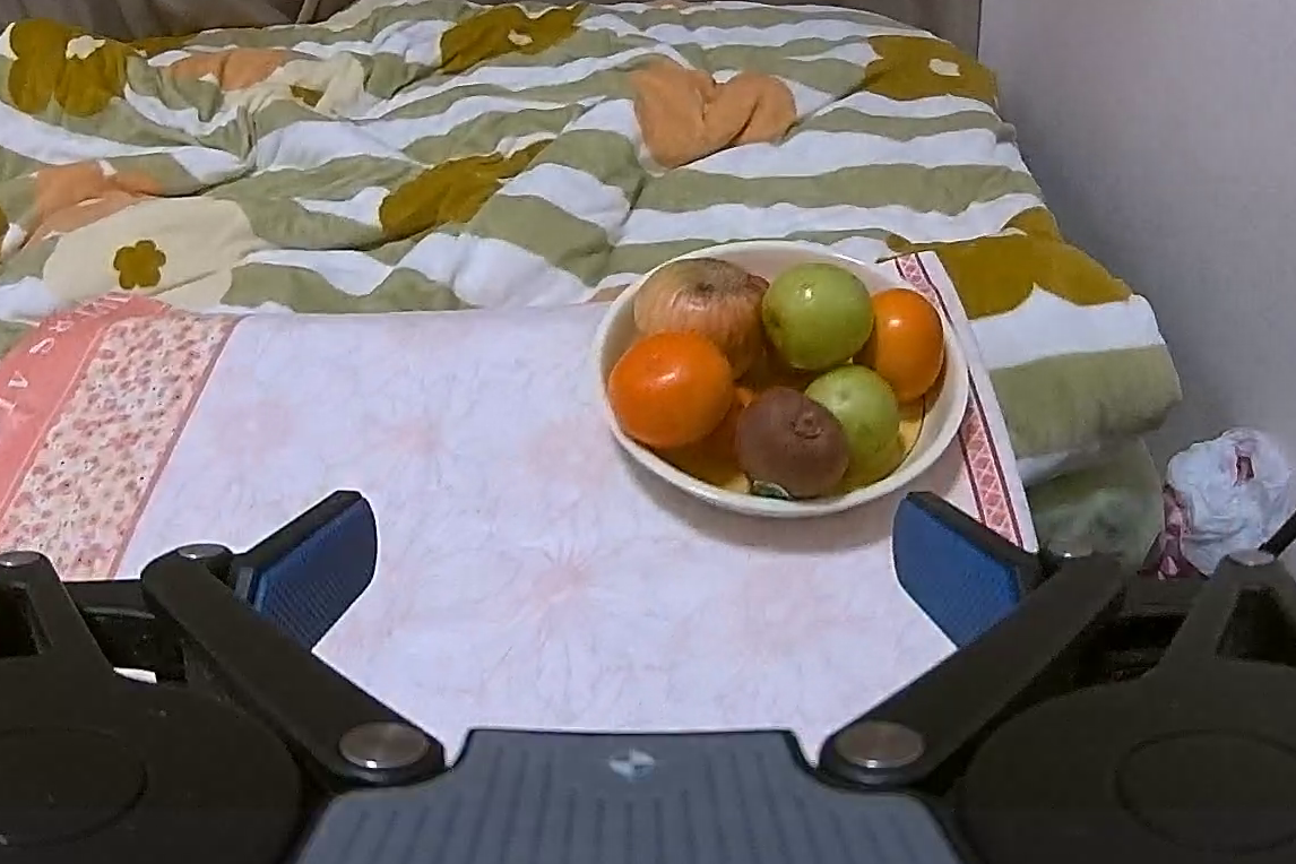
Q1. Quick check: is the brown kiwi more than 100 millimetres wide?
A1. No

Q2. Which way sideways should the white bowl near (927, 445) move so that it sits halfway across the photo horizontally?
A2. left

